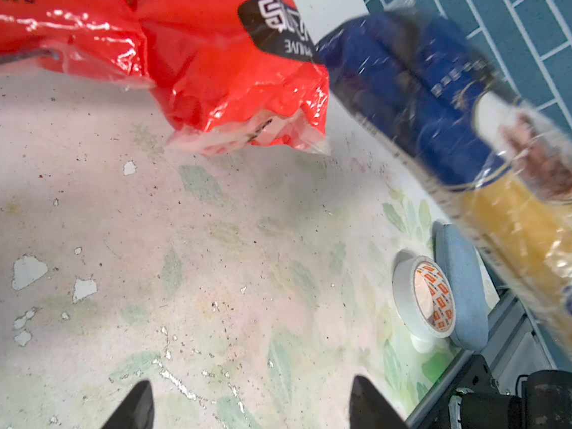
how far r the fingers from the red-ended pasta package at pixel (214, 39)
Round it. Something like 10 centimetres.
